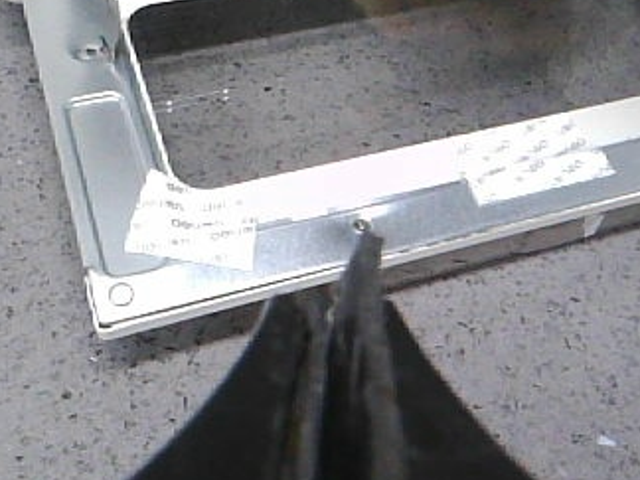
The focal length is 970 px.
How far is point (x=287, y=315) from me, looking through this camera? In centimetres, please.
11.9 cm
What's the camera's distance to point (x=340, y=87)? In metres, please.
0.383 m
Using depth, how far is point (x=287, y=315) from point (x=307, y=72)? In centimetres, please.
27.9 cm
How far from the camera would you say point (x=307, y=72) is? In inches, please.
15.2 in
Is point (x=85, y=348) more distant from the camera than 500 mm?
No
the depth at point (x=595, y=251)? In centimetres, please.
34.4 cm
